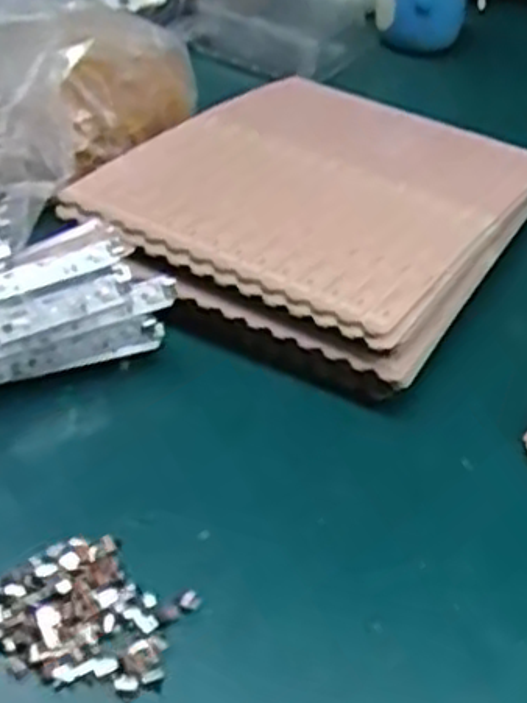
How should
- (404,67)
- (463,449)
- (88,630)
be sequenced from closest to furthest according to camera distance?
1. (88,630)
2. (463,449)
3. (404,67)

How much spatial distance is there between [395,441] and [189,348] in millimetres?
133

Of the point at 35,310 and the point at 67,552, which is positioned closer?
the point at 67,552

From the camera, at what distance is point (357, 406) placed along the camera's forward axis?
0.56 meters

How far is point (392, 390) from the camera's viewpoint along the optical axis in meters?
0.56

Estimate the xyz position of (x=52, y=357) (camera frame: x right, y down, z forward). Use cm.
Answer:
(-11.6, 0.3, 55.7)

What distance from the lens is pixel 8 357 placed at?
0.54m

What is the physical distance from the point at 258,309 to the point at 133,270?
7.6 cm

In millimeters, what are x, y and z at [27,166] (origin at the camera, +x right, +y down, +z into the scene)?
(-164, -130, 702)

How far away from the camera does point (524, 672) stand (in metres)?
0.44

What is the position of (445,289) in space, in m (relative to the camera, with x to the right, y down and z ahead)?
(0.111, -0.038, 0.592)

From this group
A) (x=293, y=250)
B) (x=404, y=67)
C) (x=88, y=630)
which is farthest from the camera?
(x=404, y=67)

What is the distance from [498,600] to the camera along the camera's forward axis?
1.543ft

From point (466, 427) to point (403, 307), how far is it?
0.257 feet

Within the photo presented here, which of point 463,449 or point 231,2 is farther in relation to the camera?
point 231,2

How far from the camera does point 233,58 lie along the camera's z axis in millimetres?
953

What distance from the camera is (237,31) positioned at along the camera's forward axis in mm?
950

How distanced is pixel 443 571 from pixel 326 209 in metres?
0.26

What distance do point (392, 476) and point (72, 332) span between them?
19.3 centimetres

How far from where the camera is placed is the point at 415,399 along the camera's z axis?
56.6cm

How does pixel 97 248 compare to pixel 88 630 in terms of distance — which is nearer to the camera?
pixel 88 630

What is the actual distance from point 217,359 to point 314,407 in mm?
65

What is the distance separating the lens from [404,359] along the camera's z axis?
0.56 meters
